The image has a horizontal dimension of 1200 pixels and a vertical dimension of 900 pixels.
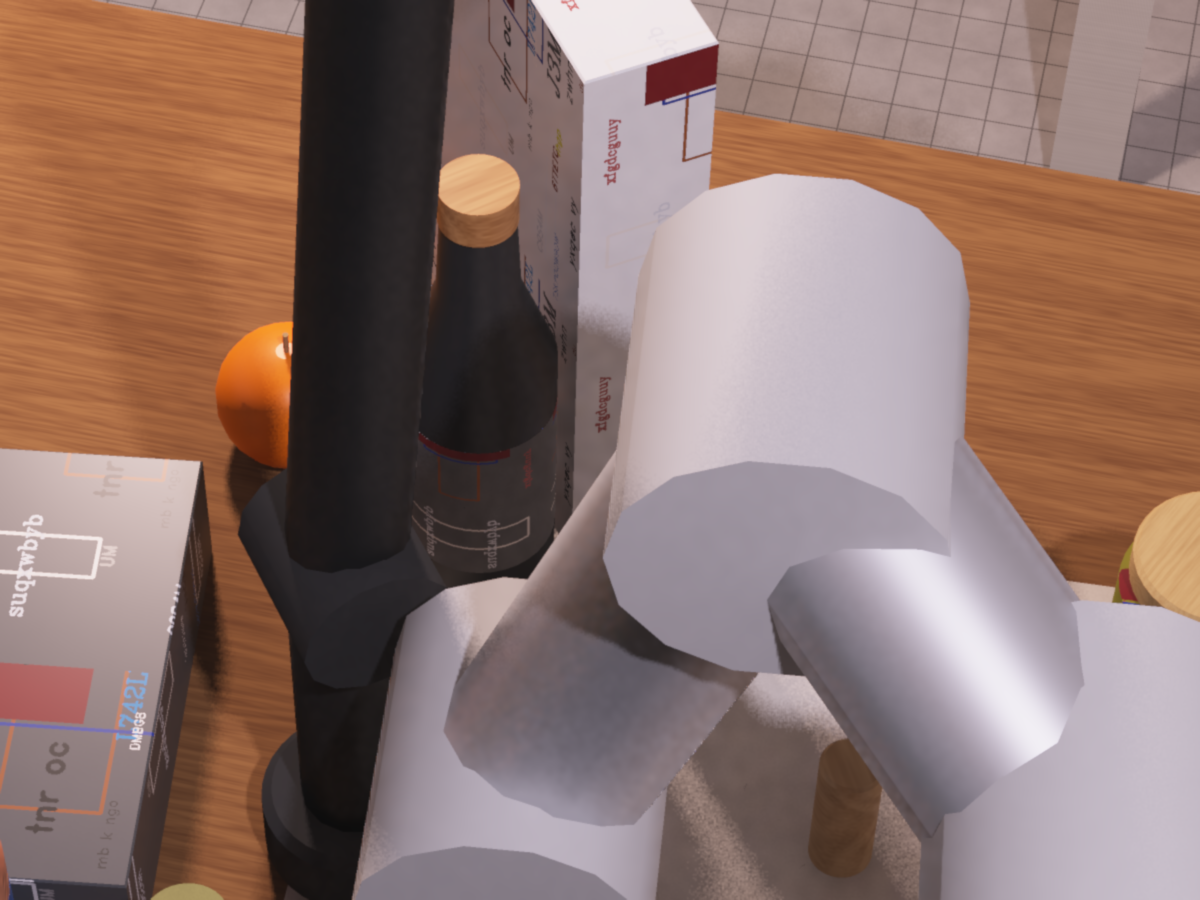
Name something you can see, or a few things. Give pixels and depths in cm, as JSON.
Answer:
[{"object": "bottle", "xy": [485, 390], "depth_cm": 126.3}]

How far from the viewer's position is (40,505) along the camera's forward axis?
1.338 meters

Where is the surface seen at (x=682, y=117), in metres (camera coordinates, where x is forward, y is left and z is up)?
(1.223, -0.030, 0.120)

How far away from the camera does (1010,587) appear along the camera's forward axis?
3.020 feet

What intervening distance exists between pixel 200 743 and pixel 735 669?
42.2 centimetres

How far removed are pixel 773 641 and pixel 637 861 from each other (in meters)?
0.152

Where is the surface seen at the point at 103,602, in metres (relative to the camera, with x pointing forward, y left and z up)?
(1.309, 0.191, -0.059)

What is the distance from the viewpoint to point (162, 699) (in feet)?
4.224

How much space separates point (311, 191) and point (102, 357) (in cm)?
46.0

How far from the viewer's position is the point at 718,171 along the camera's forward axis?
1.542m

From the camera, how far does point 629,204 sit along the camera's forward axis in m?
1.246

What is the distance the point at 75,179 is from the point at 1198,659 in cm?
74.6

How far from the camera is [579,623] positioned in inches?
39.71

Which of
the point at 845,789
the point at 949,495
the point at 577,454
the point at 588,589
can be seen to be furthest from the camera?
the point at 577,454

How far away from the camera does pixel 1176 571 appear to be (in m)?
1.232

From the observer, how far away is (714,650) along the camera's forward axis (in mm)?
964

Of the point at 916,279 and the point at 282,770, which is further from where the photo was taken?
the point at 282,770

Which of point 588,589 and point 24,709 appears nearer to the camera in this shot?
point 588,589
